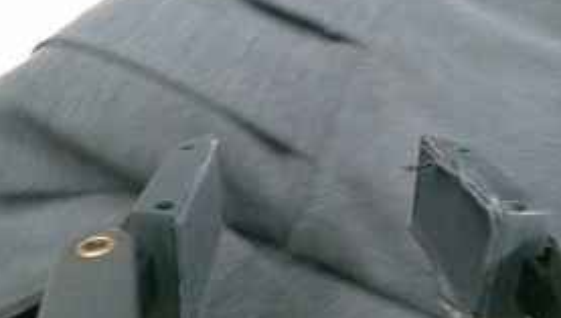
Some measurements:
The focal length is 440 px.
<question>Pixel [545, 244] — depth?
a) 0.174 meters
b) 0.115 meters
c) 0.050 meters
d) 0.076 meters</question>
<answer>d)</answer>
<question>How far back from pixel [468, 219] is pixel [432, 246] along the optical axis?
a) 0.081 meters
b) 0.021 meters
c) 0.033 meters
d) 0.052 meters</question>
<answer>b)</answer>
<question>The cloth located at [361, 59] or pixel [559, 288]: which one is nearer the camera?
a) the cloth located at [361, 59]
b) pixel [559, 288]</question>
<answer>b)</answer>
